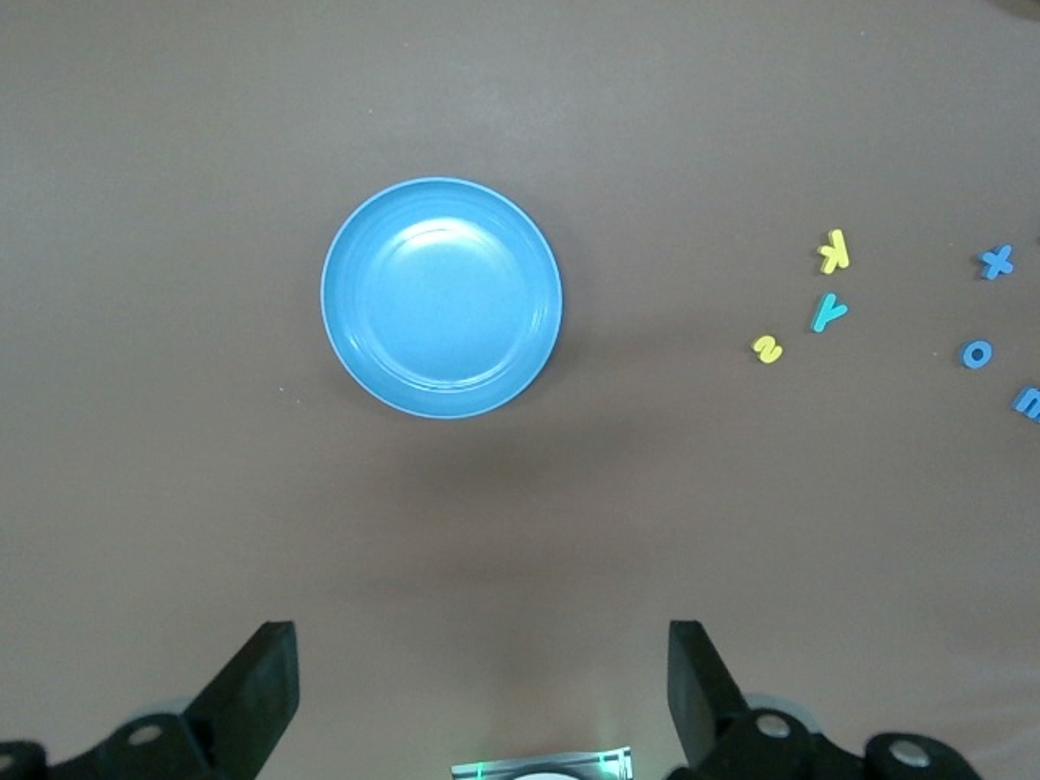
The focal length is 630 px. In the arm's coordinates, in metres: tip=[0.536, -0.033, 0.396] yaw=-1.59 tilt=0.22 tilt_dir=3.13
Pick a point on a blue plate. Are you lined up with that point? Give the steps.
Blue plate: pixel (442, 296)
Going straight down, the gripper lands at: (510, 332)
Offset right in the picture: about -0.057 m
Offset up in the picture: about 0.031 m
Picture right, in the arm's axes = (cos(yaw), sin(yaw)) = (cos(-1.59), sin(-1.59)) = (-0.019, -1.000)
Picture up, in the arm's axes = (-sin(yaw), cos(yaw)) = (1.000, -0.019)
Move = offset right * picture right + offset up * picture up = -0.057 * (-0.019, -1.000) + 0.031 * (1.000, -0.019) = (0.032, 0.056) m
Target = tip + move = (0.536, -0.033) + (0.032, 0.056) = (0.568, 0.023) m
Distance to move = sqrt(0.032^2 + 0.056^2) = 0.064 m
Lined up (within 0.02 m)? 0.064 >= 0.02, so no
